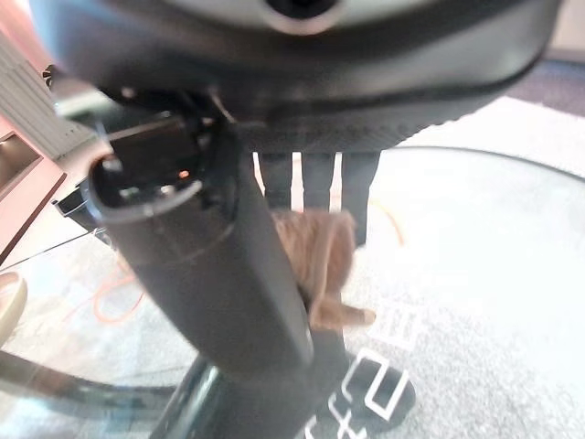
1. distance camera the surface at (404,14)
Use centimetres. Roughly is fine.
about 4 cm
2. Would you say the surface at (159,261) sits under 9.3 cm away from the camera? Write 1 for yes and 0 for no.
1
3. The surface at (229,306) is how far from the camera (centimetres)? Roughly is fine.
about 8 cm
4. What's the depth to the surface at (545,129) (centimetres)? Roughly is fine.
about 64 cm
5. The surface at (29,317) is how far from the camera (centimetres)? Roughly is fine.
about 32 cm
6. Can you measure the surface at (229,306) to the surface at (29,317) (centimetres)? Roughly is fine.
about 39 cm
